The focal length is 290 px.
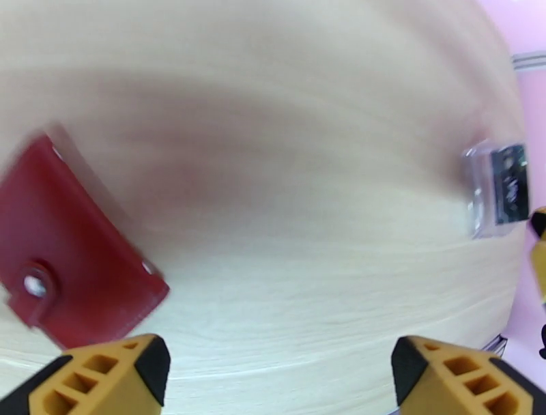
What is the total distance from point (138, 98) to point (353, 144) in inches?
5.62

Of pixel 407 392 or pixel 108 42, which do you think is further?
pixel 108 42

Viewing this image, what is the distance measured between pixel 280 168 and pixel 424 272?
0.575 ft

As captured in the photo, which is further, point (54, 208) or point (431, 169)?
point (431, 169)

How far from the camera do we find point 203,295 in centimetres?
15.3

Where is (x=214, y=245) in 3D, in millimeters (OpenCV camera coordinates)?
(-33, 17, 155)

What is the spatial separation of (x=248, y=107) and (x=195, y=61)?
0.139 ft

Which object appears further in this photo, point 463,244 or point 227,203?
point 463,244

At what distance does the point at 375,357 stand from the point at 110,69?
11.43 inches

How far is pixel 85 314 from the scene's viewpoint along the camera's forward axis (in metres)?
0.120

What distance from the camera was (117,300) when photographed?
0.422 ft

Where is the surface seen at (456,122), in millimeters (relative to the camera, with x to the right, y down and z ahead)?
(203, -102, 261)

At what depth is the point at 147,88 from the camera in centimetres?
13.2

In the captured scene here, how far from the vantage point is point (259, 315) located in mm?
169

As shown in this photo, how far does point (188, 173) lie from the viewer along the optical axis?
0.146m

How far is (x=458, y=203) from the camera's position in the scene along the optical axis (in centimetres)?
26.5

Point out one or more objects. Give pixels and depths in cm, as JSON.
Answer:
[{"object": "wooden table", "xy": [307, 273], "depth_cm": 18.2}]

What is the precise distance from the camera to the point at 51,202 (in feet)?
0.361
